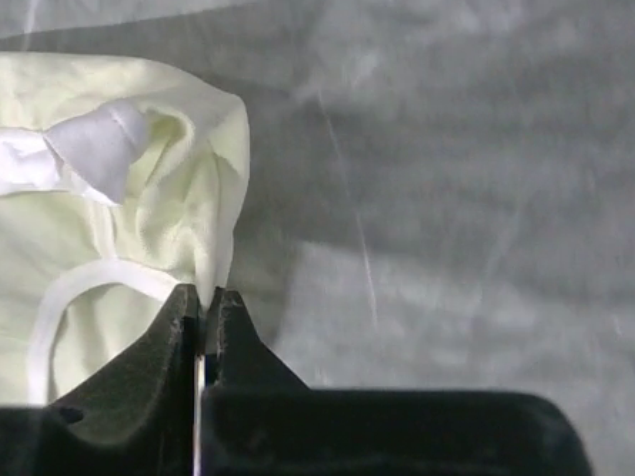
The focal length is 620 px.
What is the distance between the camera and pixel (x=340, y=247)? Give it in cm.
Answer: 16.9
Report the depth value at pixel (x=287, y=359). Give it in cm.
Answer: 18.8
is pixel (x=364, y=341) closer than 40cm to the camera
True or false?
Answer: True
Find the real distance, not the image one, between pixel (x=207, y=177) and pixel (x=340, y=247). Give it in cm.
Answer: 4.0
